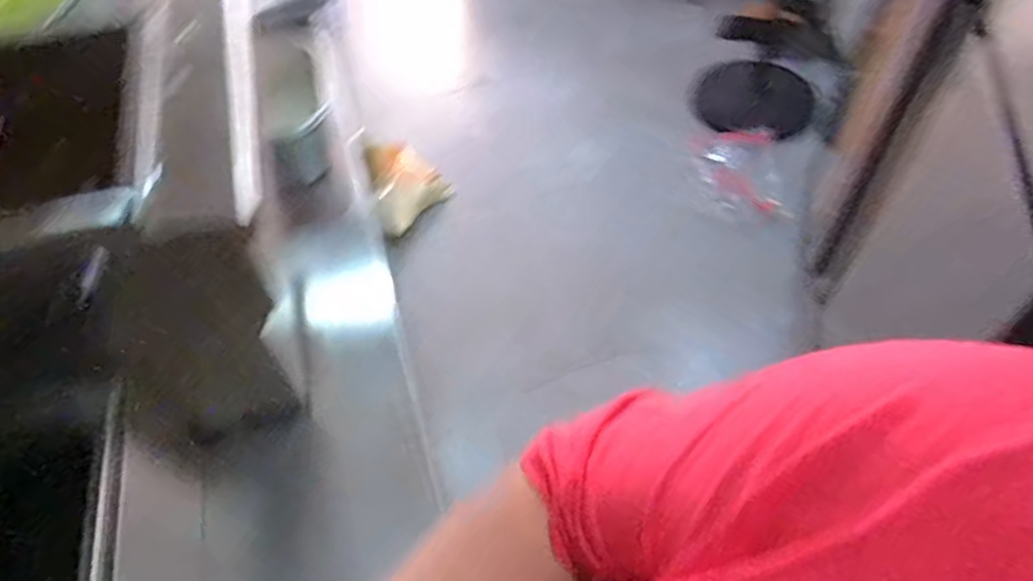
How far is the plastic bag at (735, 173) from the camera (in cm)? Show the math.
Edge pixels: (691, 141), (794, 216)
Real size ≈ 35.0 cm
Size in the image = √((794 − 691)² + (216 − 141)²) = 127 px
Focal length ≈ 660 px
Depth = focal length × real size / size in the image = 660 × 35.0 / 127 = 181.9 cm
